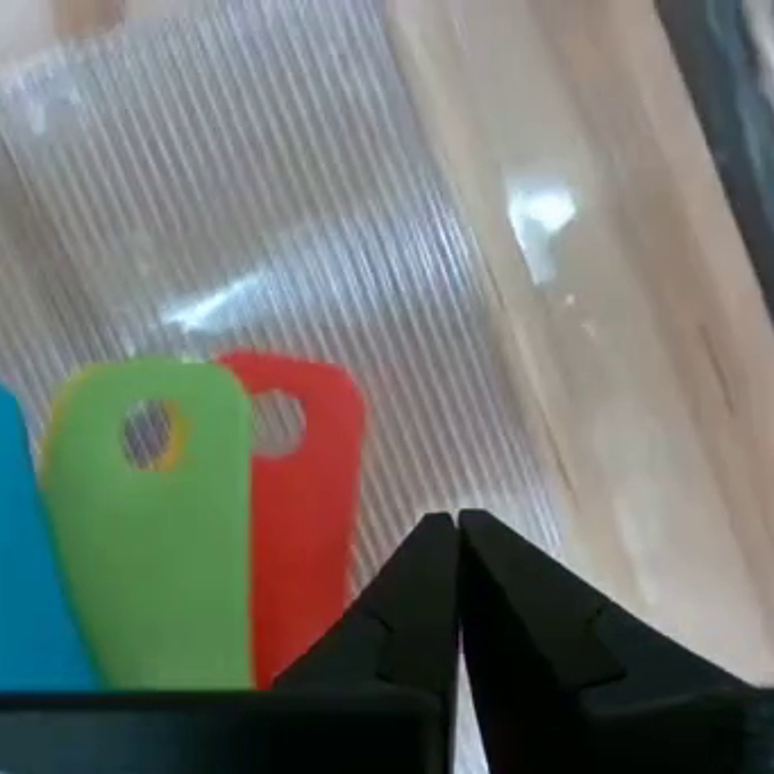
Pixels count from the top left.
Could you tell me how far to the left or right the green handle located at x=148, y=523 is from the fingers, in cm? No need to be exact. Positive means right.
-4
